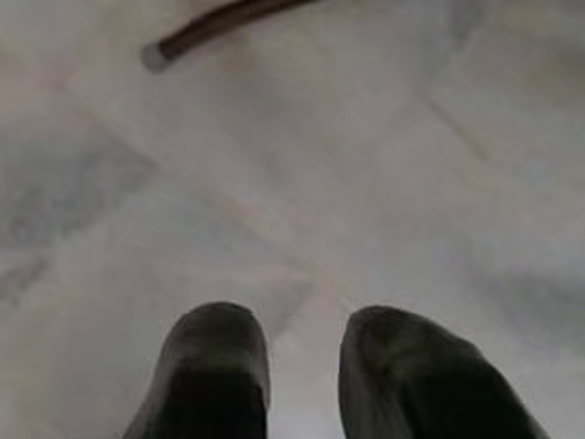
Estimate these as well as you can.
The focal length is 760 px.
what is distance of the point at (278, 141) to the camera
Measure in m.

0.709m

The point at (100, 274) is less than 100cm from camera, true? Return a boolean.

true

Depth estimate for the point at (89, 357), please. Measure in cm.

64.5cm

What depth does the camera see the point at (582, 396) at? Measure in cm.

66.6cm

